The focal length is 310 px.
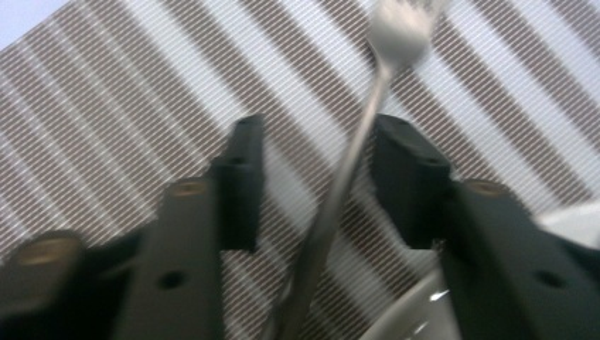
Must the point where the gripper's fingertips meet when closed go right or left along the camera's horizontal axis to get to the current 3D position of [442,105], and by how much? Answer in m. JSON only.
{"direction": "right", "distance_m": 0.044}

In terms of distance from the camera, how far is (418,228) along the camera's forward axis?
68mm

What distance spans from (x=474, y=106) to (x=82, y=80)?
0.137 metres

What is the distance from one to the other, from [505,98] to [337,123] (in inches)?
2.34

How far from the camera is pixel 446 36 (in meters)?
0.107

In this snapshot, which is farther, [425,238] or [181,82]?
[181,82]

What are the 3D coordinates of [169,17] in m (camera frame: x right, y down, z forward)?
(-0.046, -0.054, 0.108)

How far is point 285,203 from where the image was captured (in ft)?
0.346

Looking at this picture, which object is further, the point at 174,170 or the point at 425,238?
the point at 174,170

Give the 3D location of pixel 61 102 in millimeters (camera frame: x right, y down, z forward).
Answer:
(-83, -23, 106)

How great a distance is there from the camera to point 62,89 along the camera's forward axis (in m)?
0.106

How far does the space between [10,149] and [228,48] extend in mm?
83

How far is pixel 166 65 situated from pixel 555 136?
13.8 cm

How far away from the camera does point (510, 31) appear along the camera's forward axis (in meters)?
0.108

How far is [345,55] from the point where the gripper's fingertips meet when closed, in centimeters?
3.7

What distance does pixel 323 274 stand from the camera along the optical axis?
0.341ft

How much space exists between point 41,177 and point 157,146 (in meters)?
0.041

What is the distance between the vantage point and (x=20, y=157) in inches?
4.13

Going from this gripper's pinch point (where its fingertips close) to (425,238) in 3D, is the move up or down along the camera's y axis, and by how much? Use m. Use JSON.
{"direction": "down", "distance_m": 0.020}

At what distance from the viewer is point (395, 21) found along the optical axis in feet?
0.336

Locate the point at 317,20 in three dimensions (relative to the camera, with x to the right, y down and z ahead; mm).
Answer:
(6, -53, 109)

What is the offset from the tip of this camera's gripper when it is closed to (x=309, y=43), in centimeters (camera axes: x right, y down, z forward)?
(-0.2, -4.0, 0.0)

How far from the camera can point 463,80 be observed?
0.348 feet

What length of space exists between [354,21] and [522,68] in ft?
0.201
